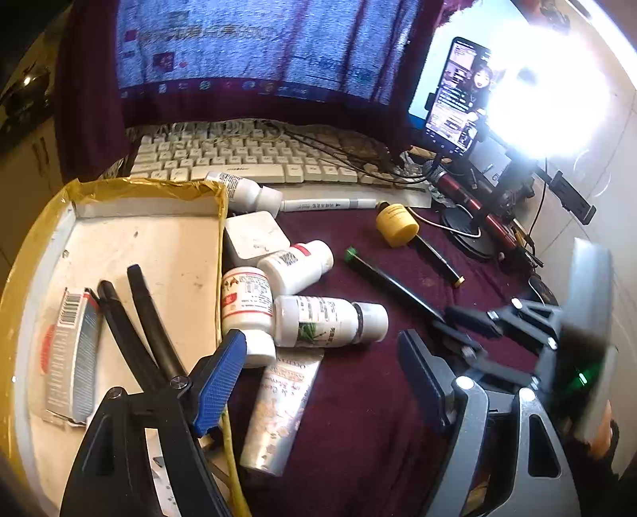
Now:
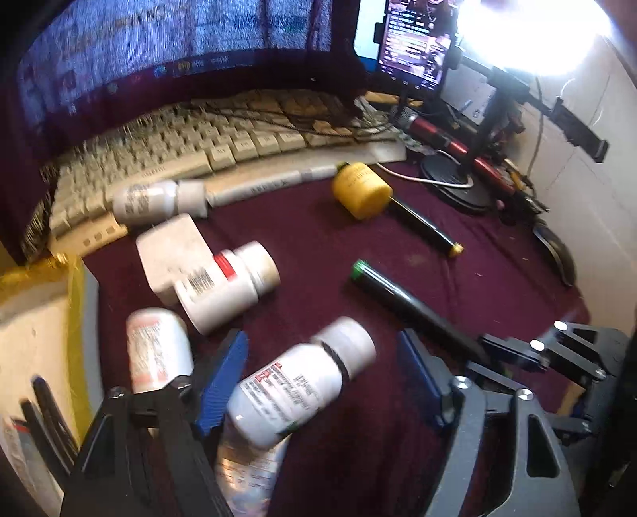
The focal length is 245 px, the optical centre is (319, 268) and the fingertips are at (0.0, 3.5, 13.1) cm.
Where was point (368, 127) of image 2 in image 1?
[406, 176]
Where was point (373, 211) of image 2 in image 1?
[402, 242]
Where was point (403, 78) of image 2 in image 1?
[442, 142]
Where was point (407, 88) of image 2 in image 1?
[443, 151]
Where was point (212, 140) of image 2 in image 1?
[287, 158]
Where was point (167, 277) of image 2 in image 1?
[254, 251]
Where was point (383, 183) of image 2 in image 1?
[414, 222]
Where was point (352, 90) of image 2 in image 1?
[399, 143]
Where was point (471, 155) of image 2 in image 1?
[483, 211]
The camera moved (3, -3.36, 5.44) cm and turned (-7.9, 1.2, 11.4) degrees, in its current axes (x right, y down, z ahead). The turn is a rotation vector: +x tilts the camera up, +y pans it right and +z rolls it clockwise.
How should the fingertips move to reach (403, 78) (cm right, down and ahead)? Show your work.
Same point in image 1: (442, 142)
Lens distortion: too large to triangulate
Depth by eye ≈ 18.4 cm
Right of the camera ≈ 8.7 cm
Down from the camera ≈ -19.7 cm
From the fingertips = (right, down, depth) - fingertips = (8.7, -19.7, 18.4) - (0.0, 3.5, 13.1) = (8.7, -23.2, 5.3) cm
Would the fingertips close on that exact spot? no
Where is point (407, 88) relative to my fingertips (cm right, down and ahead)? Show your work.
Same point in image 1: (443, 151)
Lens distortion: too large to triangulate
Depth by eye ≈ 19.2 cm
Right of the camera ≈ 9.2 cm
Down from the camera ≈ -18.8 cm
From the fingertips = (right, down, depth) - fingertips = (9.2, -18.8, 19.2) - (0.0, 3.5, 13.1) = (9.2, -22.3, 6.1) cm
Would the fingertips close on that exact spot? no
